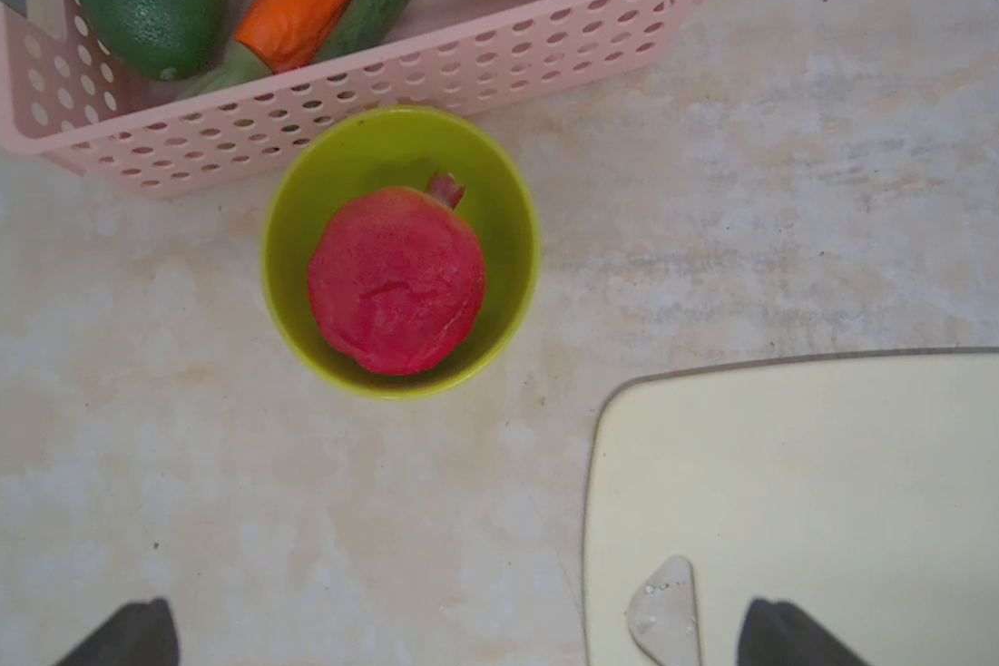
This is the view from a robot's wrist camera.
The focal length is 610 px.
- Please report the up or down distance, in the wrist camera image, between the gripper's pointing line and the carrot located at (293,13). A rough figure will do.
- Just 6 cm up.
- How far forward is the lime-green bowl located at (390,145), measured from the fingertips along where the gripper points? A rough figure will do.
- 19 cm.
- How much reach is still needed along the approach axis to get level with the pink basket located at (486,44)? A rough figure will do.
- About 18 cm.
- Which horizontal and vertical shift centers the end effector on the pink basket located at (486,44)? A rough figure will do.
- It needs 2 cm right and 5 cm up.
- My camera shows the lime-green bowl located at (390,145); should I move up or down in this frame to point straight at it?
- It's up.
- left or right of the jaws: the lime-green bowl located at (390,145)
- Left!
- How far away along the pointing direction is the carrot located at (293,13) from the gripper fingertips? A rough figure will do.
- Looks like 24 cm.
